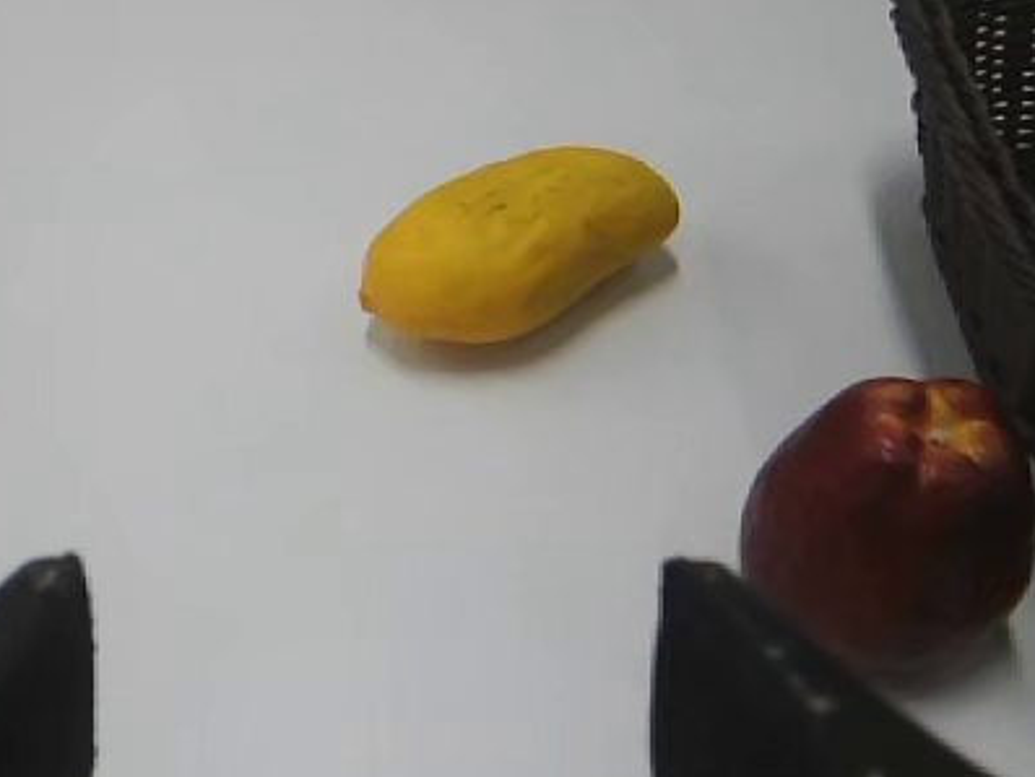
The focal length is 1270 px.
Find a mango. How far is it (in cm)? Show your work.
Position in the image: (521, 245)
Edge pixels: (372, 316), (658, 173)
Apparent size = √((658 − 372)² + (316 − 173)²) = 320 px
True size ≈ 11.9 cm
Depth = focal length × true size / apparent size = 1270 × 11.9 / 320 = 47.2 cm
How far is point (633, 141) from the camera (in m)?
0.55
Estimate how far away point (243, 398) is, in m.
0.46
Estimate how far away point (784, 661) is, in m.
0.10
